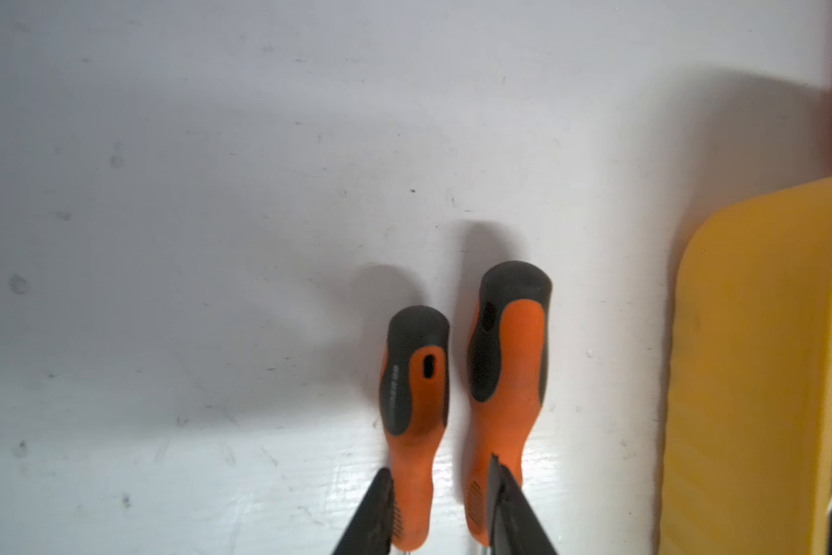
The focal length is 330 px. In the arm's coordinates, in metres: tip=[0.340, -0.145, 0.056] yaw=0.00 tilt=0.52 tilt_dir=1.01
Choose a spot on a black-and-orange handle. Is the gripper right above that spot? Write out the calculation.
Black-and-orange handle: pixel (510, 327)
Where the gripper would land: (426, 452)
Offset right in the picture ≈ 0.028 m
Offset up in the picture ≈ 0.038 m
Picture right, in the arm's axes = (cos(yaw), sin(yaw)) = (cos(0.00), sin(0.00)) = (1.000, 0.000)
Picture up, in the arm's axes = (-sin(yaw), cos(yaw)) = (0.000, 1.000)
Move = offset right · picture right + offset up · picture up = 0.028 · (1.000, 0.000) + 0.038 · (0.000, 1.000) = (0.028, 0.038) m
New position = tip + move = (0.340, -0.145) + (0.028, 0.038) = (0.368, -0.107) m
Length of the move = √(0.028² + 0.038²) = 0.047 m
Lined up (within 0.02 m)? 0.047 ≥ 0.02, so no
